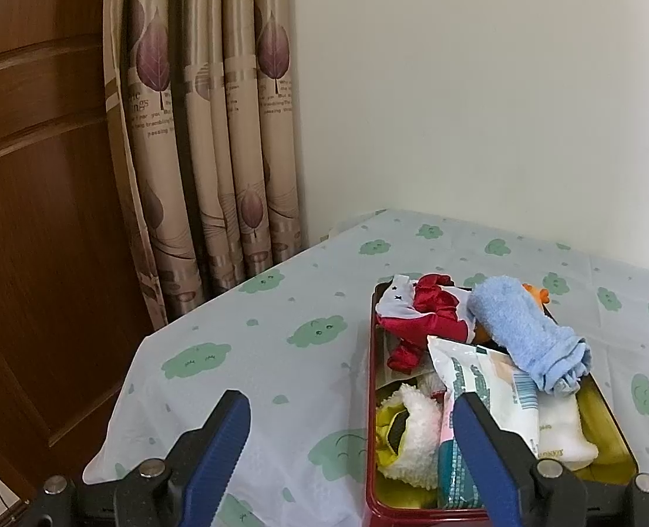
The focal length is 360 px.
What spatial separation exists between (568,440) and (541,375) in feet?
0.18

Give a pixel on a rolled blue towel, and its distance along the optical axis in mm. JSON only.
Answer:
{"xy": [526, 337], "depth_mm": 233}

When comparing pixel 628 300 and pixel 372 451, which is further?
pixel 628 300

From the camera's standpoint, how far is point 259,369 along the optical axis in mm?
315

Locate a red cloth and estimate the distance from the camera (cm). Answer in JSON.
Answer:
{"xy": [424, 317], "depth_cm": 24.9}

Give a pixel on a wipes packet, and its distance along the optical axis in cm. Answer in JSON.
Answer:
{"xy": [491, 391], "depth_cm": 21.1}

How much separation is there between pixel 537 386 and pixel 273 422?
0.20 m

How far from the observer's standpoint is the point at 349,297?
0.43 metres

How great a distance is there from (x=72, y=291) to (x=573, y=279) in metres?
0.95

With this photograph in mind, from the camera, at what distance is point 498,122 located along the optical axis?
574 millimetres

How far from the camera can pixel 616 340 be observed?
0.33 m

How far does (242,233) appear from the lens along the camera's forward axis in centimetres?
82.8

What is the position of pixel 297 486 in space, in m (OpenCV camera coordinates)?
(-0.021, 0.152, 0.213)

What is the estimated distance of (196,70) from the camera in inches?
23.63

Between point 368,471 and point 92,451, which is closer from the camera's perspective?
point 368,471

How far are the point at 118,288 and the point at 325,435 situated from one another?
69.1 cm

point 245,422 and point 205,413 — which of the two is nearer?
point 245,422

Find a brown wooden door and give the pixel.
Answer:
[4,185]

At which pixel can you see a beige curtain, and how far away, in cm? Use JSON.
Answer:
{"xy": [204, 126], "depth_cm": 65.8}

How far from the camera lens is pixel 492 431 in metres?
0.08

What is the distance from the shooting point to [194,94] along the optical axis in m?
0.62

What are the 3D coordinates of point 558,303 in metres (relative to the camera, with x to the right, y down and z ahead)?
(0.313, 0.048, 0.409)

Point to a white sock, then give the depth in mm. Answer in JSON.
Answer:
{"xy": [561, 431], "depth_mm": 197}
